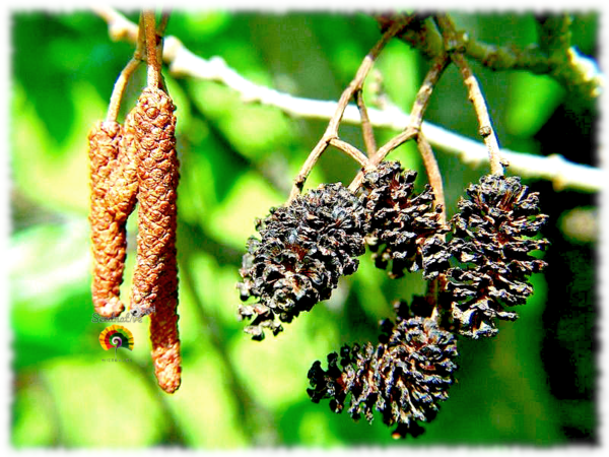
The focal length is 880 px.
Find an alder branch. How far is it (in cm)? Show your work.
Location: (379, 117)
Endpoints: (111, 36), (602, 186)
Apparent size = √((602 − 111)² + (186 − 36)²) = 513 px
Real size ≈ 6.2 cm
Depth = focal length × real size / apparent size = 880 × 6.2 / 513 = 10.6 cm
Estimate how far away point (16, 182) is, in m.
0.15
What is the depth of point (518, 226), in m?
0.07
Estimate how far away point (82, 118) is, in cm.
14.9
